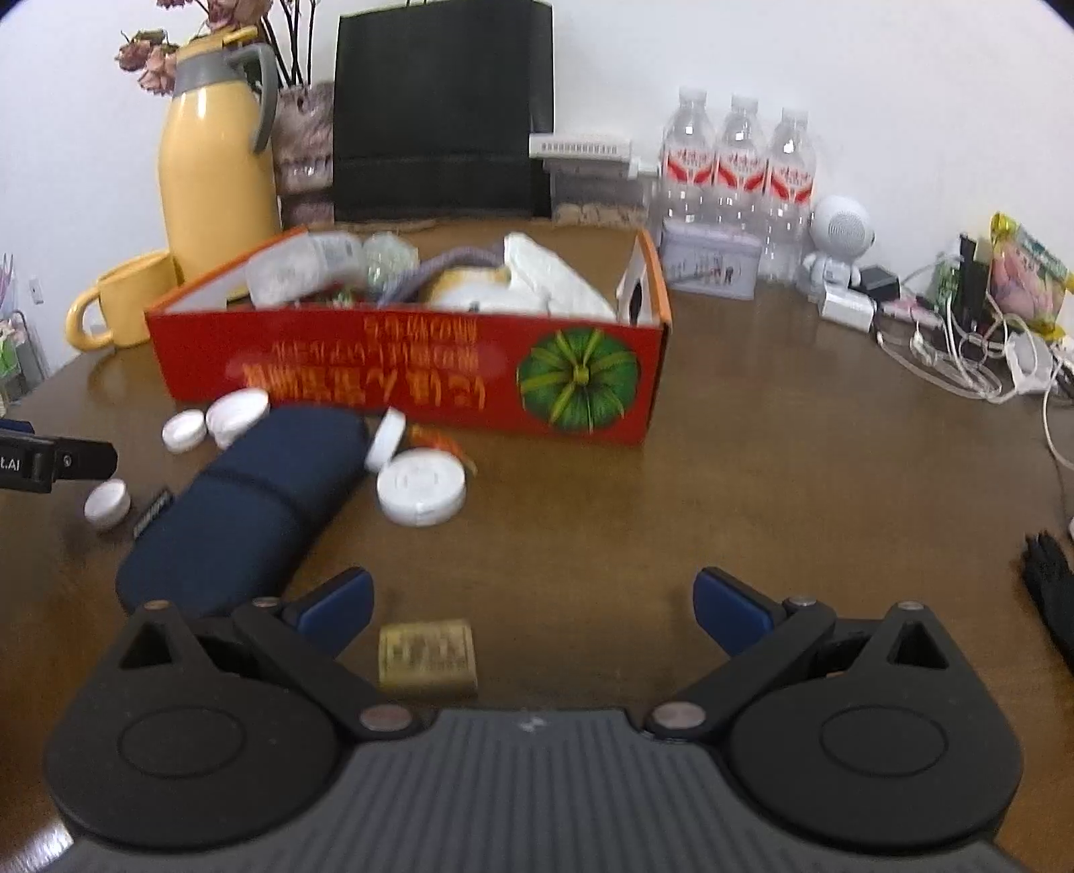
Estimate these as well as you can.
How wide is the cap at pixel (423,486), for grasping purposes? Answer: approx. 40 mm
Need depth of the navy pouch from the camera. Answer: approx. 156 mm
